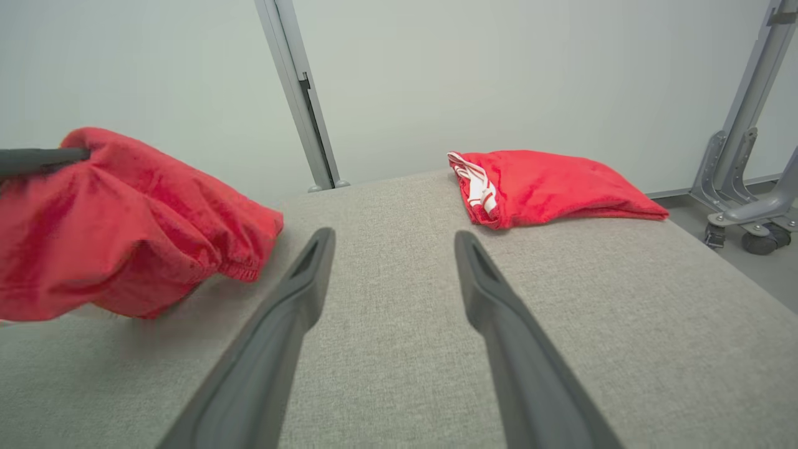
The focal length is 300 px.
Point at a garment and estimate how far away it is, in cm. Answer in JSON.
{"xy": [124, 218], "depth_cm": 18.9}
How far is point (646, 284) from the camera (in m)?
0.237
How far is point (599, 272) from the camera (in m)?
0.253
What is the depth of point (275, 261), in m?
0.317
